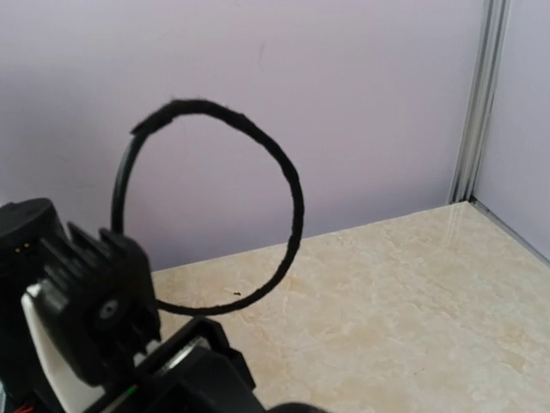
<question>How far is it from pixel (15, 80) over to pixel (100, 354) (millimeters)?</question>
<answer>499 mm.</answer>
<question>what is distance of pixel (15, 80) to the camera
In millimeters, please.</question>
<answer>496 mm.</answer>
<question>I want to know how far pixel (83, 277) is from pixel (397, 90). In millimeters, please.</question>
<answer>672 mm.</answer>
